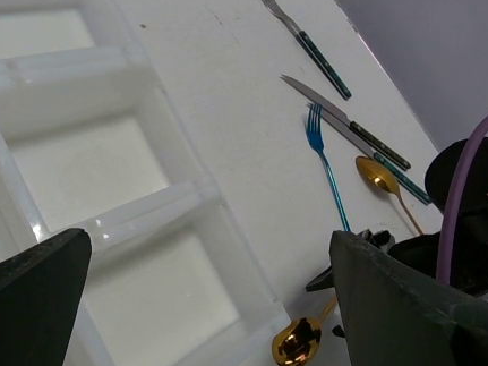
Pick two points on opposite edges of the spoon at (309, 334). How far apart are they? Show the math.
Physical span ≈ 3.2 cm
Edges: (297, 320), (318, 345)
Span in pixels = √((318 − 297)² + (345 − 320)²) = 33 px
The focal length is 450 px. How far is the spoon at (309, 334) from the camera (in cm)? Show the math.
Depth = focal length × physical span / span in pixels = 450 × 3.2 / 33 = 43.6 cm
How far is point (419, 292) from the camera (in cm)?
9.0
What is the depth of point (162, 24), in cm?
49.4
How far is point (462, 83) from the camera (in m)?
0.718
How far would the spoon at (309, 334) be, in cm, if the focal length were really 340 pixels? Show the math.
Depth = focal length × physical span / span in pixels = 340 × 3.2 / 33 = 33.0 cm
